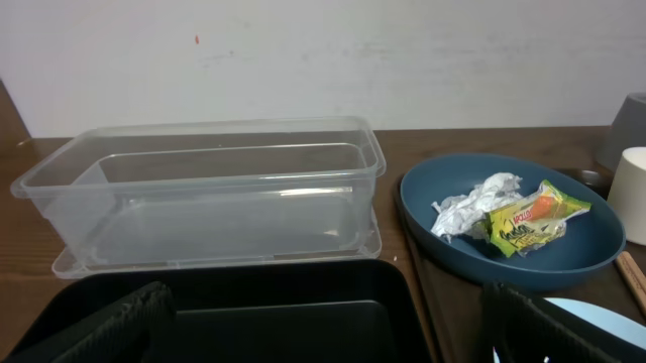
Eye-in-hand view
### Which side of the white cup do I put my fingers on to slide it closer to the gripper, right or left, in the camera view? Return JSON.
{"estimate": "right"}

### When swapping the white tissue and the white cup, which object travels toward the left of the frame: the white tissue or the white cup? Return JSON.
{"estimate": "the white cup"}

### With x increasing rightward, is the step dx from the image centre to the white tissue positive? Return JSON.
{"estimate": "yes"}

